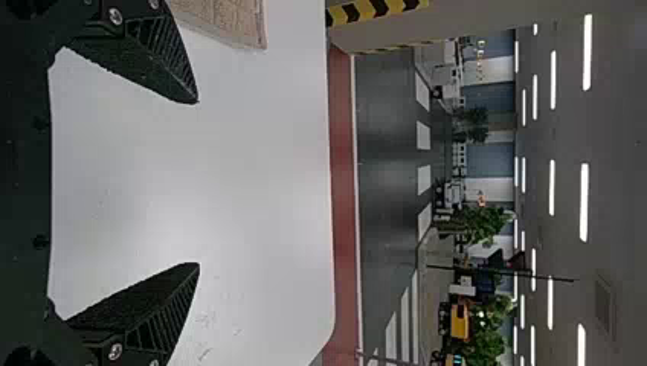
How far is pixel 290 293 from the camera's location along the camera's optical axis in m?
0.474

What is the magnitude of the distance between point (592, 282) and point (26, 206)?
664.9 centimetres

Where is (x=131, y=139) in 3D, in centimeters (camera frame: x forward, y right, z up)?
(25.7, -15.4, 3.3)

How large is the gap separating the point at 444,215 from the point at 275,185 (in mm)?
9531

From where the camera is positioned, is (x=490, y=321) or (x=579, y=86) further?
(x=490, y=321)

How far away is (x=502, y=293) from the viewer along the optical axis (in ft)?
37.129

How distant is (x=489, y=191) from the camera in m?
11.460

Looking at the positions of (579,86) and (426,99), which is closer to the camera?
(579,86)

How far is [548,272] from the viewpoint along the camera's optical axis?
783.8cm

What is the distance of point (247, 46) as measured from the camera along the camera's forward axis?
0.388 m

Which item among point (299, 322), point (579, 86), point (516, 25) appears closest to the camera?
point (299, 322)

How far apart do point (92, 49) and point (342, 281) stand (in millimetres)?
2881

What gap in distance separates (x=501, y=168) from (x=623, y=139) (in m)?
7.487

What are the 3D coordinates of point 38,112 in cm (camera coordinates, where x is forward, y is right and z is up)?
(10.1, -8.9, 2.1)

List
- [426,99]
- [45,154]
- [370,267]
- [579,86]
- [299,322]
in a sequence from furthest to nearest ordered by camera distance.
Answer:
[426,99] → [579,86] → [370,267] → [299,322] → [45,154]

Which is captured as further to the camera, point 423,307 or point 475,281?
point 475,281

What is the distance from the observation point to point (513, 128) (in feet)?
35.665

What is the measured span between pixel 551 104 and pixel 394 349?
21.039ft

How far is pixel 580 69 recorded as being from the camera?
18.513 ft

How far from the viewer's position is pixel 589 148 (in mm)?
5193

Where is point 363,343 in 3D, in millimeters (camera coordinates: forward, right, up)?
(3399, 365, -1674)

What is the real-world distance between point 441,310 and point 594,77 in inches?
259.10

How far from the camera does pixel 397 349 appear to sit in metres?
4.726
